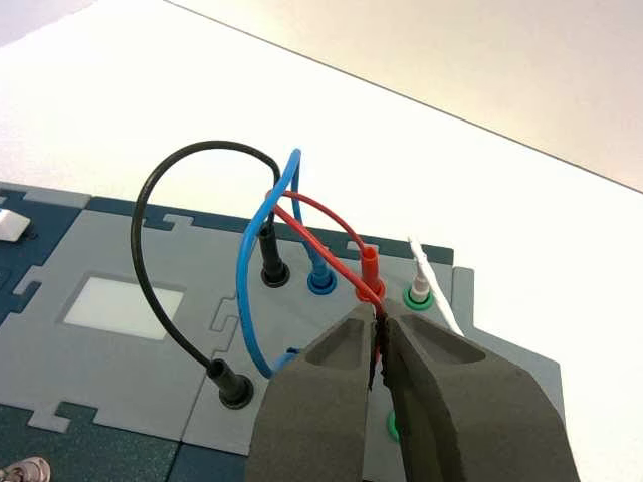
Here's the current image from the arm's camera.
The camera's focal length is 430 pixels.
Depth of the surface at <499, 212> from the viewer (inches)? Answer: approximately 12.8 inches
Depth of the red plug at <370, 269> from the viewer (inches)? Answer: approximately 7.0 inches
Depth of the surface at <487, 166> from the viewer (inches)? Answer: approximately 14.0 inches
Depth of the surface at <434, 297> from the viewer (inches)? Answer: approximately 7.4 inches
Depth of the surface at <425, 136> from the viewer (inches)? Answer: approximately 15.0 inches
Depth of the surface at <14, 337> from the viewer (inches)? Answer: approximately 7.7 inches
